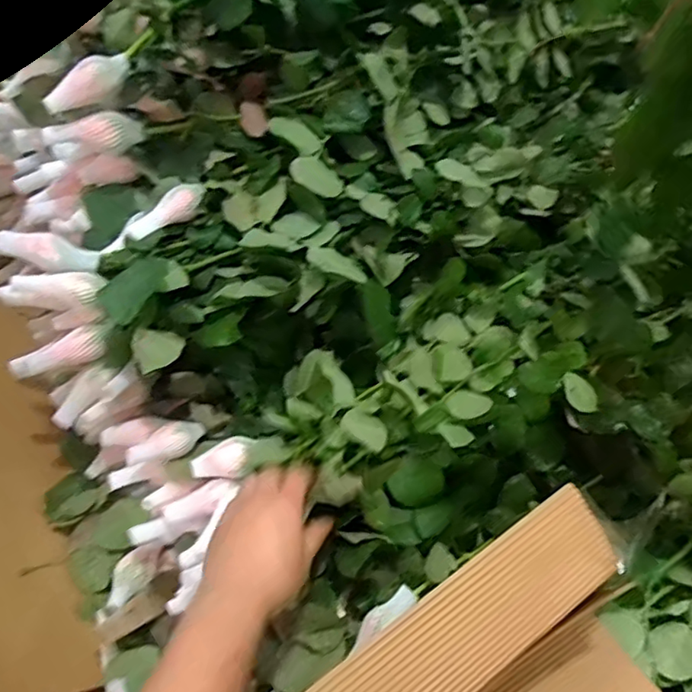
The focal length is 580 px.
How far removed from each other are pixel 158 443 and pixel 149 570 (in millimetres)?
117

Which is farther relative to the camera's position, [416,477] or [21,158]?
[21,158]

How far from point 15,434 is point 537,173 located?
2.022ft

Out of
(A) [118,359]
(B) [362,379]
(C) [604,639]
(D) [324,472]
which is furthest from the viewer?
(B) [362,379]

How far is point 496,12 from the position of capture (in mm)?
716

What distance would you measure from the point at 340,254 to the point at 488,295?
0.148 m

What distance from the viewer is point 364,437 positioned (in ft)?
1.516

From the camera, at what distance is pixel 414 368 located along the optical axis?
0.531m

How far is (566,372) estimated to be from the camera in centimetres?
54.1

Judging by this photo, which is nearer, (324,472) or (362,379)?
(324,472)

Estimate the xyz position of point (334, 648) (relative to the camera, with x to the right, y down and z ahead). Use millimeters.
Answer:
(-10, 249, 474)

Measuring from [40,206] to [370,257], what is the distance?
0.337m

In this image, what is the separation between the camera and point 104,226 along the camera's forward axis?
572mm

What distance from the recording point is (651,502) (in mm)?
520

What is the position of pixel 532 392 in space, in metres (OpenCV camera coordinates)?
(0.172, 0.043, 0.533)

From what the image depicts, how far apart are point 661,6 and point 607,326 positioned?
0.280 meters

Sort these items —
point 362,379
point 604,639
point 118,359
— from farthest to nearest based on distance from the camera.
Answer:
point 362,379
point 118,359
point 604,639

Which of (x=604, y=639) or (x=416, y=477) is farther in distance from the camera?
(x=416, y=477)

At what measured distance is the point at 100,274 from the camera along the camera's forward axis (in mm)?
513

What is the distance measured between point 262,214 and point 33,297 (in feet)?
0.721

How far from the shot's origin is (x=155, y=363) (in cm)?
47.5

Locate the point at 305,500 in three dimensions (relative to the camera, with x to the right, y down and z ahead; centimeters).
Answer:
(-3.1, 12.1, 45.1)

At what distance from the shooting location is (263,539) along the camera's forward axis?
40.3 cm
